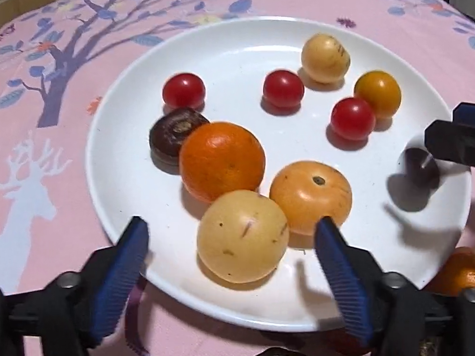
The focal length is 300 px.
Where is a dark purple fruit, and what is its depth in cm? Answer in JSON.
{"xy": [175, 127], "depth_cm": 18.4}
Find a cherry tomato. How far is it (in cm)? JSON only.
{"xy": [183, 90], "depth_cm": 20.4}
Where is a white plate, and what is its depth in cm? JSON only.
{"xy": [233, 55], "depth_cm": 25.7}
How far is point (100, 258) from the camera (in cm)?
8.7
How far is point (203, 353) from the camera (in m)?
0.12
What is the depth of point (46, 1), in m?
0.96
